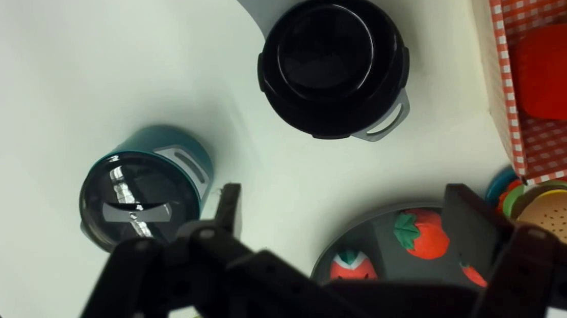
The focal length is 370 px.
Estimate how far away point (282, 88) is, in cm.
33.5
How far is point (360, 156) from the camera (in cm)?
41.0
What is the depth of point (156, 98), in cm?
40.2
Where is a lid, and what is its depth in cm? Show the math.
Position in the image: (138, 201)
Endpoints: (79, 207), (195, 189)
Span in the image = sqrt((195 - 79)^2 + (207 - 189)^2) = 117 px
True span ≈ 11.3 cm
Depth = focal length * true span / span in the image = 370 * 11.3 / 117 = 35.7 cm
